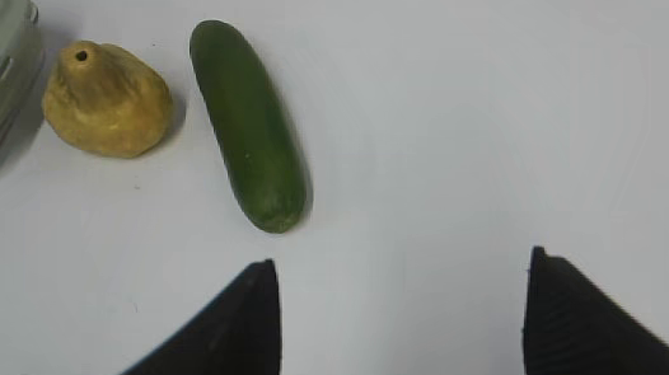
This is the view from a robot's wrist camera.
Prompt: Nudging the pear so it sits further from the image's vertical centre line means moving it which way, right or left?
a: left
b: right
Response: a

Prompt: If the robot kept only the right half of the image, would the pear still be visible?
a: yes
b: no
Response: b

